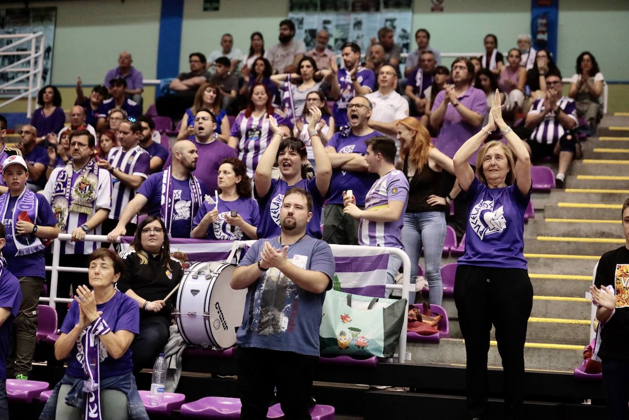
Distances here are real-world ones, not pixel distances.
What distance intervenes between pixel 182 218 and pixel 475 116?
360cm

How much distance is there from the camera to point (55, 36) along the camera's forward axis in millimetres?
29687

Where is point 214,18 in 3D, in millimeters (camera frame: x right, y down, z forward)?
(-1827, -3474, 28219)

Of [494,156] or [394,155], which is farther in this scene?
[394,155]

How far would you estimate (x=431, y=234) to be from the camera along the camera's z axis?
12.0 meters

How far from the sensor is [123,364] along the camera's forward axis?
9039mm

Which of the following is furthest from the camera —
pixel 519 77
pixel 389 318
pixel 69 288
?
pixel 519 77

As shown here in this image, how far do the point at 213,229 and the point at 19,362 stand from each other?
2.17 meters

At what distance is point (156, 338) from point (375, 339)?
152cm

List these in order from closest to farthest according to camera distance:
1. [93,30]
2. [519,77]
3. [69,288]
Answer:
1. [69,288]
2. [519,77]
3. [93,30]

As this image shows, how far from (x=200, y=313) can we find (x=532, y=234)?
5.43 metres

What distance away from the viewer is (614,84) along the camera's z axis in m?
24.1

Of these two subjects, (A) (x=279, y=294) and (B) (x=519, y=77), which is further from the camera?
(B) (x=519, y=77)

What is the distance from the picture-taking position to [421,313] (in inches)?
441

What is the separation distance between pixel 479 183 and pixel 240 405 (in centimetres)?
200

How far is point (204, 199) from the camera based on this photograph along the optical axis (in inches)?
517

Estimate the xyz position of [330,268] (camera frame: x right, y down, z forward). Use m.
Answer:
(0.09, 0.31, 8.41)

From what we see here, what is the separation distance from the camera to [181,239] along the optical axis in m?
11.7

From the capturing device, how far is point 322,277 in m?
8.21

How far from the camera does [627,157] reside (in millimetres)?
17469

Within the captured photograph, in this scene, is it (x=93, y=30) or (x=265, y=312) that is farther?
(x=93, y=30)

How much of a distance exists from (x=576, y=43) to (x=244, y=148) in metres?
10.1

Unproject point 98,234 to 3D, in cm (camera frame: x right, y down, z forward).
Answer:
(-184, 20, 1322)
